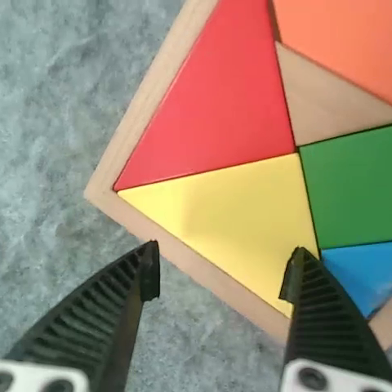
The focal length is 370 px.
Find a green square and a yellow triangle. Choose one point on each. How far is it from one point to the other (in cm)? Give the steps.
Green square: pixel (371, 184), depth ~ 12.3 cm
Yellow triangle: pixel (233, 216), depth ~ 14.2 cm
Difference across the image ~ 4.4 cm
Depth difference = 14.2 - 12.3 = 1.9 cm
Straight-line distance = sqrt(difference across the image**2 + depth difference**2) = sqrt(4.4**2 + 1.9**2) = 4.8 cm
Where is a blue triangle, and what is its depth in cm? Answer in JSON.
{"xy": [376, 265], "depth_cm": 12.6}
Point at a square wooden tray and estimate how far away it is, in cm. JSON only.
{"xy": [132, 135], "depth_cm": 15.0}
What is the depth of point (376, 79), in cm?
12.0
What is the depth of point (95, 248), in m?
0.173
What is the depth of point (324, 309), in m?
0.095
